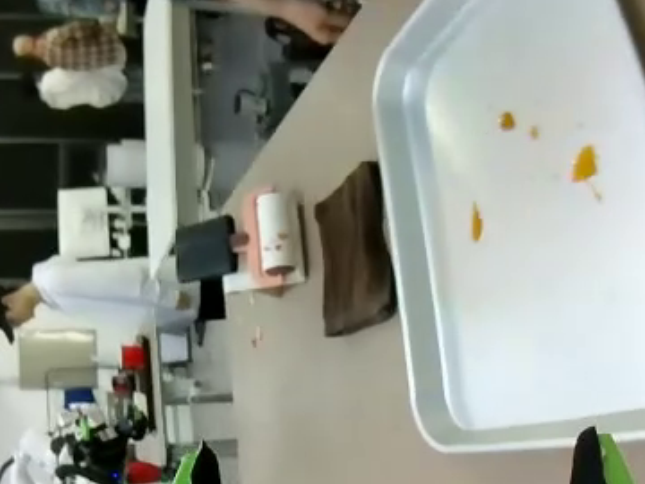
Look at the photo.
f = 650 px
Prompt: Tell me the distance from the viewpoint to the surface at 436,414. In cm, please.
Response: roughly 52.0 cm

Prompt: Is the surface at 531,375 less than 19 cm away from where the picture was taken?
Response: no

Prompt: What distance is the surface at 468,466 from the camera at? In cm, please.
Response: roughly 49.8 cm

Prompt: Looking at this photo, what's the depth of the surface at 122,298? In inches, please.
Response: roughly 98.2 in

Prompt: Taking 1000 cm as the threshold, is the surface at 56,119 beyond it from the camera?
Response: no

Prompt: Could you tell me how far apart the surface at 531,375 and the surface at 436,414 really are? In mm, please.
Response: roughly 113 mm

